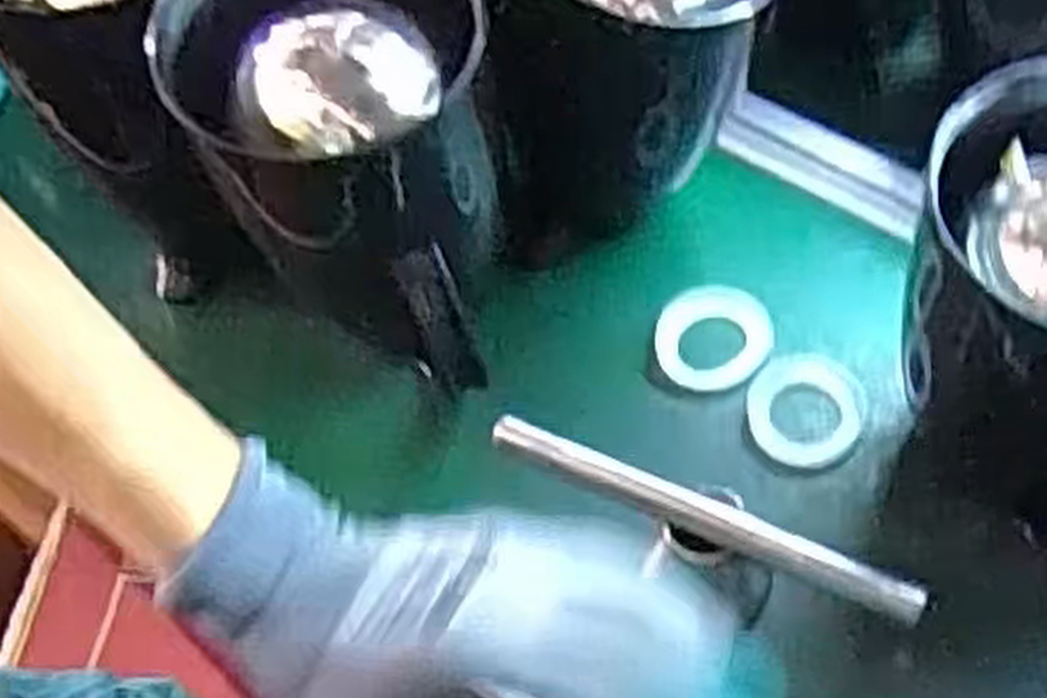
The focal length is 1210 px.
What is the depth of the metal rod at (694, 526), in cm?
52.6
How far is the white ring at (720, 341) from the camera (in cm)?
63.7
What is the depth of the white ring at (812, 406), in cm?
61.8
